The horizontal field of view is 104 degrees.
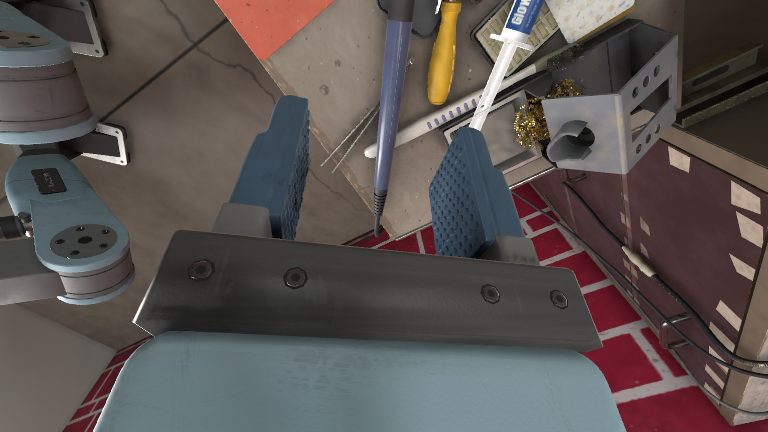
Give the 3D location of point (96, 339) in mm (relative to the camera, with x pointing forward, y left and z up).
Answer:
(1496, 1410, -606)

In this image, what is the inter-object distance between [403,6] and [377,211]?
154mm

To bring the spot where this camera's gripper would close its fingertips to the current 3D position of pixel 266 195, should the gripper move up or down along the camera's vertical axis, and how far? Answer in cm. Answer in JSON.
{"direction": "down", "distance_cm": 2.3}

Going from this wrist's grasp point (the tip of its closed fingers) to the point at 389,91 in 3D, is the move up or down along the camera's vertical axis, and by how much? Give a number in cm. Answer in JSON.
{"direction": "up", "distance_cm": 5.8}

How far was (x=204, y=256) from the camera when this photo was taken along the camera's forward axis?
0.199 ft

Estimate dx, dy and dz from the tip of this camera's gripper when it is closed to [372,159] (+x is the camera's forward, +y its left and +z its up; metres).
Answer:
(0.136, 0.007, 0.021)

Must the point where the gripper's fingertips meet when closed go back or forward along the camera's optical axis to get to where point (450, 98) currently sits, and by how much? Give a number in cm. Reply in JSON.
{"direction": "forward", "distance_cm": 10.8}

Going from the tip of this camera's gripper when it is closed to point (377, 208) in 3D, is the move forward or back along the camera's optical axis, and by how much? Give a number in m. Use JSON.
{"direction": "forward", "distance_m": 0.145}

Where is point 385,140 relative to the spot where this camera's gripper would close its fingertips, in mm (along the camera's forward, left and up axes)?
(103, -4, 29)

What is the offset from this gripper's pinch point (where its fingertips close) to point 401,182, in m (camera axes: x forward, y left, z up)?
(0.151, -0.019, 0.003)

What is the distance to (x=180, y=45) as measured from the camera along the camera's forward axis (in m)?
0.773

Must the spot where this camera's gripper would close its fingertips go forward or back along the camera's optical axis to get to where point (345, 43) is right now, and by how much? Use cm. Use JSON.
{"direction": "forward", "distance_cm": 8.2}

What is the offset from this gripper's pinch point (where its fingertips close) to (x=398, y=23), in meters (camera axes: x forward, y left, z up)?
(0.058, -0.012, 0.090)

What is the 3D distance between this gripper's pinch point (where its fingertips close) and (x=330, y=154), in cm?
13.5

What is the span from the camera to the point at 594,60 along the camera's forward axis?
223 mm

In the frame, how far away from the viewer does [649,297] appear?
463mm

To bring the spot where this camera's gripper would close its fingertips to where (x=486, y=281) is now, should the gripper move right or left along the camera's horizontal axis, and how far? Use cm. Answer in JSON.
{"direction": "right", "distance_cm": 2.7}

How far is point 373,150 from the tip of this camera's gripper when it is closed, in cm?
12.6
